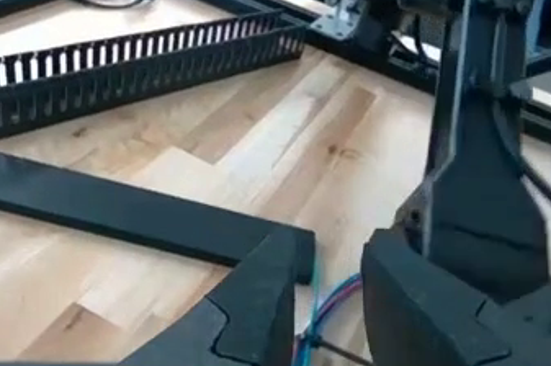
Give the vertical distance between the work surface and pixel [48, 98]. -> Approx. 1.1 inches.
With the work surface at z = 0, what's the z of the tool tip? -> Approx. 8.3 inches.
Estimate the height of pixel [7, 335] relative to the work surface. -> Approx. 0.0 inches.
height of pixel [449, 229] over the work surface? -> Approx. 5.3 inches.
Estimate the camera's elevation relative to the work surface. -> Approx. 11.3 inches.
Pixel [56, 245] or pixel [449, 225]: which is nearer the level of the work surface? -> Pixel [56, 245].
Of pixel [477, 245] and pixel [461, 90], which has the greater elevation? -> Pixel [461, 90].
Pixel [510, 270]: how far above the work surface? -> Approx. 5.1 inches.
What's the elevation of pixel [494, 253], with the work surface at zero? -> Approx. 5.2 inches.
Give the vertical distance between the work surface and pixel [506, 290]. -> Approx. 5.0 inches.
